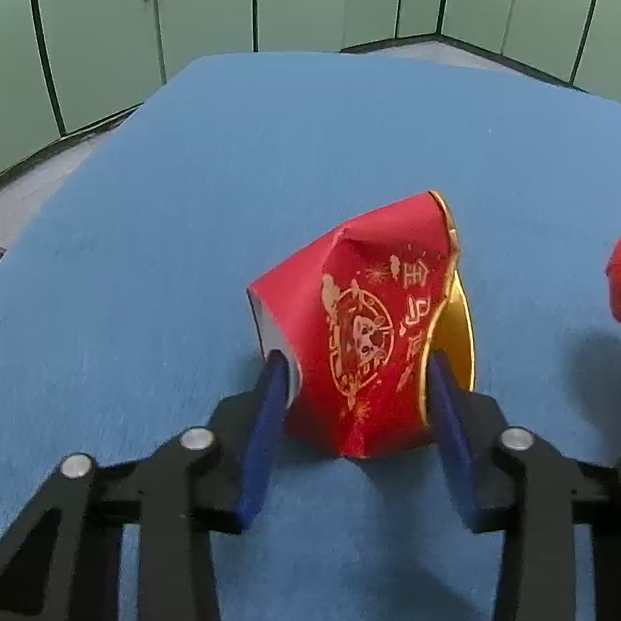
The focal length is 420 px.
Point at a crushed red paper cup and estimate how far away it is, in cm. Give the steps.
Position in the image: (369, 318)
Opposite edges: (338, 225), (410, 448)
Size in pixels = sqrt((410 - 338)**2 + (448 - 225)**2) = 234 px
Real size ~ 7.3 cm
Distance = focal length * real size / size in pixels = 420 * 7.3 / 234 = 13.1 cm
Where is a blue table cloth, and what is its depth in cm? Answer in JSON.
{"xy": [286, 155], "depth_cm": 27.6}
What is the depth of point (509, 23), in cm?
200.5
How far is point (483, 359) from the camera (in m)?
0.172
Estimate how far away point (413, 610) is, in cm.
9.9
